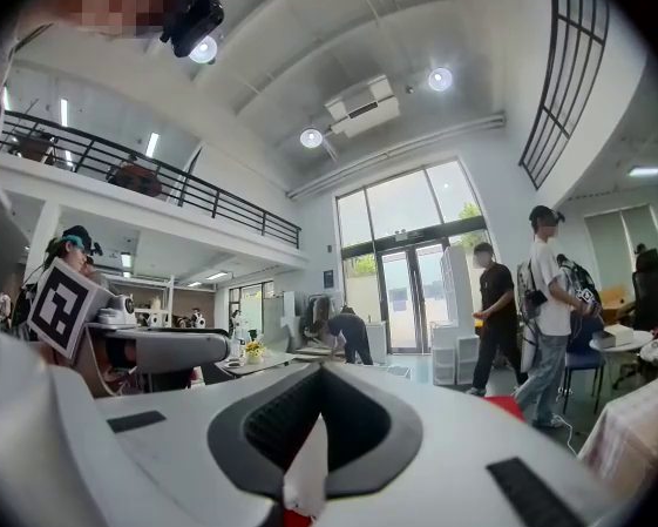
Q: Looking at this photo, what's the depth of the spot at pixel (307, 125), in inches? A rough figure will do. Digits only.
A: 140
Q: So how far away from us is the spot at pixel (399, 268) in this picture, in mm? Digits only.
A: 3650
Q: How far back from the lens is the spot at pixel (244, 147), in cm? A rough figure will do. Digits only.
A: 344
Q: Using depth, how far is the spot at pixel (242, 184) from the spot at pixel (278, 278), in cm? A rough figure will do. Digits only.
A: 255
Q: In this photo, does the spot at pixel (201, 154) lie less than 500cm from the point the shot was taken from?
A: Yes.
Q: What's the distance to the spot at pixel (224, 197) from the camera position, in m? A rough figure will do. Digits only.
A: 3.03
